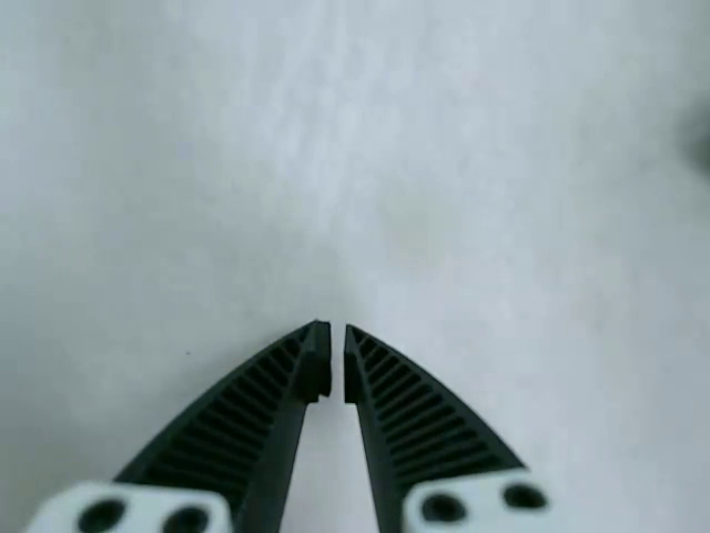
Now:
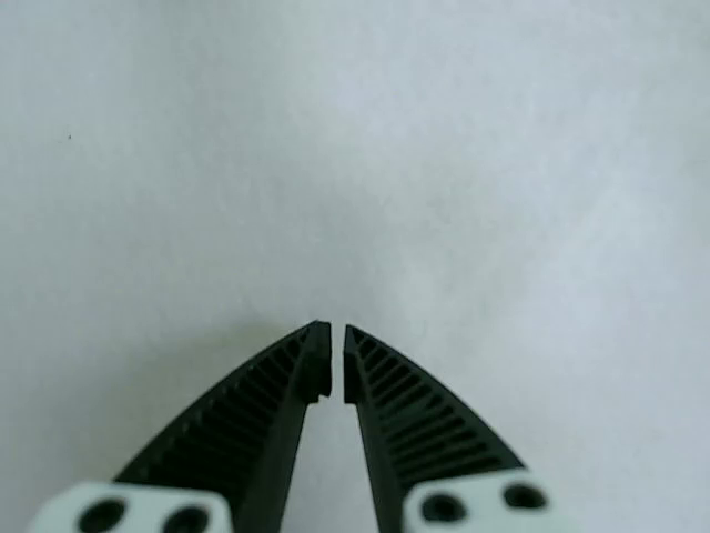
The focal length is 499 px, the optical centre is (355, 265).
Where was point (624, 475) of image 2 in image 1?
[462, 373]
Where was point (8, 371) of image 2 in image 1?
out of view
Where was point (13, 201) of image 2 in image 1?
out of view
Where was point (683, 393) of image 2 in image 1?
[488, 274]
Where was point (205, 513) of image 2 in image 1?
on the gripper
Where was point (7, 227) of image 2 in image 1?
out of view
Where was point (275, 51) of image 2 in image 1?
out of view
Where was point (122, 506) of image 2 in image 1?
on the gripper
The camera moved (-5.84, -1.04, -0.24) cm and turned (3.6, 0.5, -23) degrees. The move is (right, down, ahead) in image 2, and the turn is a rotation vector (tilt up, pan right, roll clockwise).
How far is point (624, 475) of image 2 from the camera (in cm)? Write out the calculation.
Match in image 1: (462, 373)
Lens distortion: small
Corrected for the turn = (462, 373) rotated by (-3.6, -0.5, 23) degrees = (402, 439)
Shift in x = 402 - 624 = -222 px
Pixels from centre = 402 - 355 = 47 px
Depth = (focal length * move right - pixels from centre * move ahead) / shift = (499 * (-5.84) - 47 * (-0.24)) / (-222) = (-2914.16 - (-11.28)) / (-222) = -2902.88 / (-222) = 13.1 cm
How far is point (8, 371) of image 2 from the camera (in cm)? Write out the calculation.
Match in image 1: out of view, so can't triangulate
Estimated depth ~ 14.6 cm
